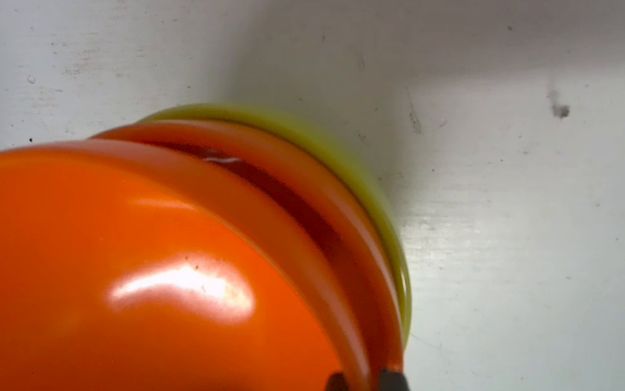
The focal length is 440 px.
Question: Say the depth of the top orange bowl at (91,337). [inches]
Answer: 5.5 in

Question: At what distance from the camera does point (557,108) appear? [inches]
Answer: 5.8 in

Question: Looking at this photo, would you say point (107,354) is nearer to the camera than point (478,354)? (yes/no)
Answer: yes

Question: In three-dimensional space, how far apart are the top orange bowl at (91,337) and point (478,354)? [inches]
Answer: 5.9 in

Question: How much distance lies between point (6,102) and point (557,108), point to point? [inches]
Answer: 9.3 in

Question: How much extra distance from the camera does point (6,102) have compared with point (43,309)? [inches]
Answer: 3.2 in

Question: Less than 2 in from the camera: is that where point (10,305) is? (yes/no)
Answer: no

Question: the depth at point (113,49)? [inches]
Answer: 7.4 in

